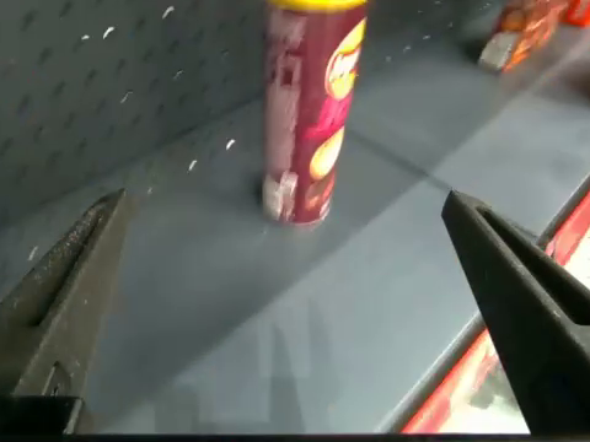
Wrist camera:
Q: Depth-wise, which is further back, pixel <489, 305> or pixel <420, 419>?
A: Pixel <420, 419> is further.
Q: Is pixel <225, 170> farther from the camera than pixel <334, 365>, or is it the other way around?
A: I'd go with pixel <225, 170>.
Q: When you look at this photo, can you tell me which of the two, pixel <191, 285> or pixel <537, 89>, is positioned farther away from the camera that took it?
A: Farther: pixel <537, 89>
